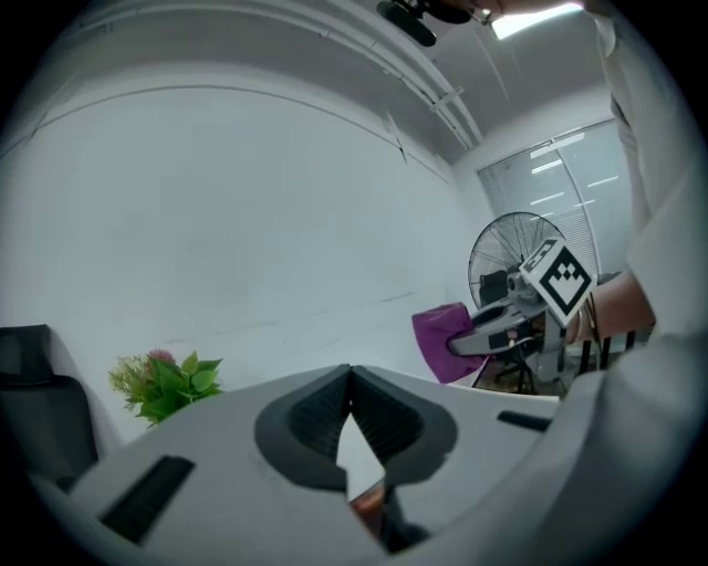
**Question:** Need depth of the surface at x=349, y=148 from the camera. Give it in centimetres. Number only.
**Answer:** 74.5

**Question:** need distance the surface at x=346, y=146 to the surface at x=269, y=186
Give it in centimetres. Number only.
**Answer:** 52.8

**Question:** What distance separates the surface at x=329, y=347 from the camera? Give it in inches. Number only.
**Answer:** 20.9

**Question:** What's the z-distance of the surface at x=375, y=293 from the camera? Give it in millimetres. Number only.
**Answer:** 680

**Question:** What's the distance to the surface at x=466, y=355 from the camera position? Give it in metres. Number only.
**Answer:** 0.173

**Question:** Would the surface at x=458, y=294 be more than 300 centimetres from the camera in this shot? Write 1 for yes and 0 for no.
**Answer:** 0

